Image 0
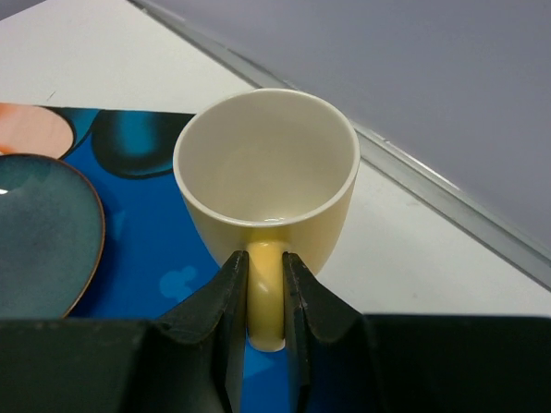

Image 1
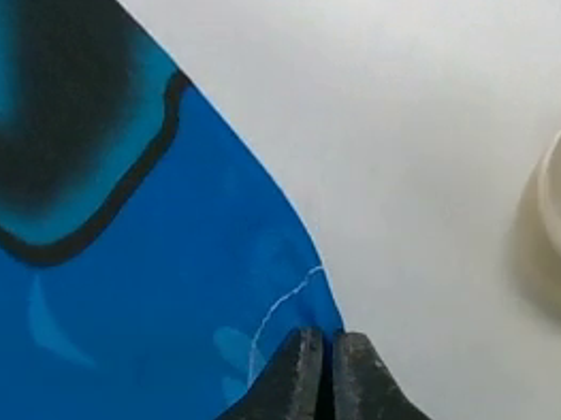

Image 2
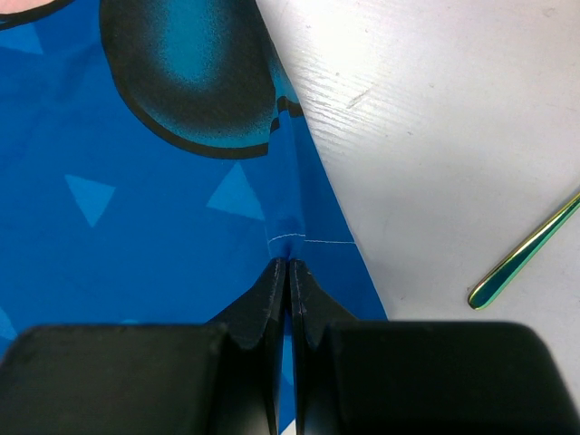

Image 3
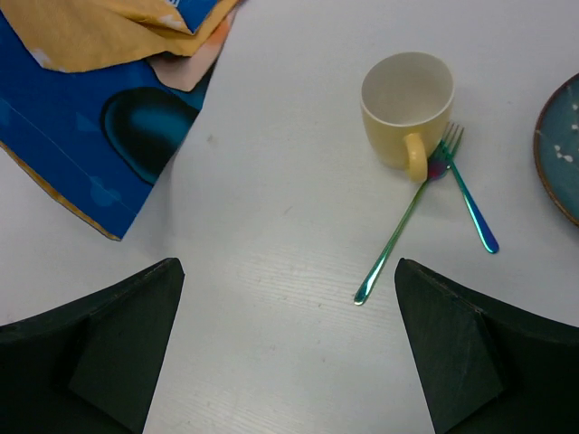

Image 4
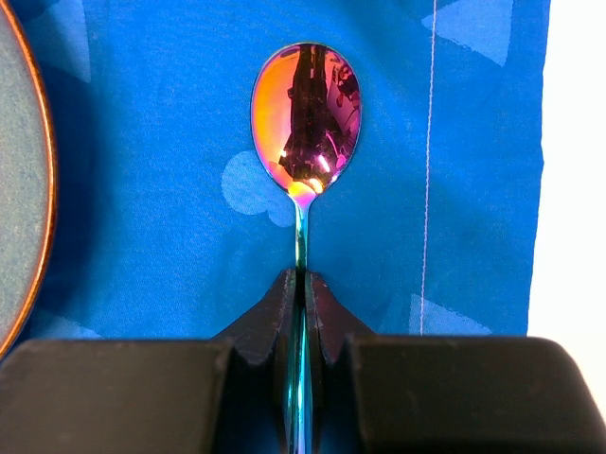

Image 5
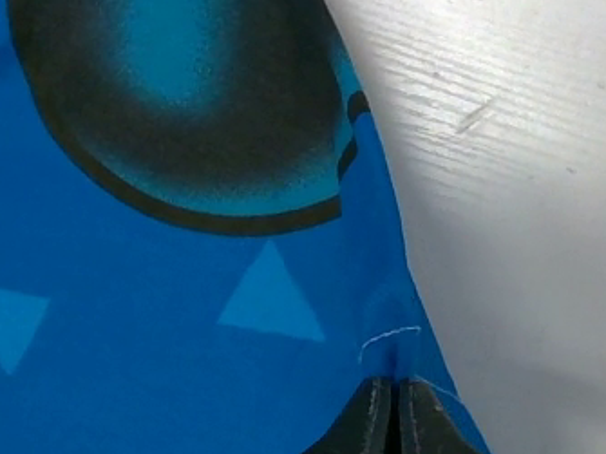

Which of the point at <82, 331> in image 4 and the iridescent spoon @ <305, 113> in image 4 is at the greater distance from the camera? Looking at the point at <82, 331> in image 4 and the iridescent spoon @ <305, 113> in image 4, the one further back is the point at <82, 331> in image 4.
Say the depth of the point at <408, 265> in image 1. The point at <408, 265> in image 1 lies at roughly 42.1 centimetres from the camera.
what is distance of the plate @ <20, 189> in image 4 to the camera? From the look of it, the plate @ <20, 189> in image 4 is 12.6 centimetres from the camera.
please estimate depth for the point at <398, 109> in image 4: Measured from the camera, the point at <398, 109> in image 4 is 14.0 centimetres away.
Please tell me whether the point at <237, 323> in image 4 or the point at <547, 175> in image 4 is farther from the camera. Out of the point at <237, 323> in image 4 and the point at <547, 175> in image 4, the one further from the camera is the point at <547, 175> in image 4.
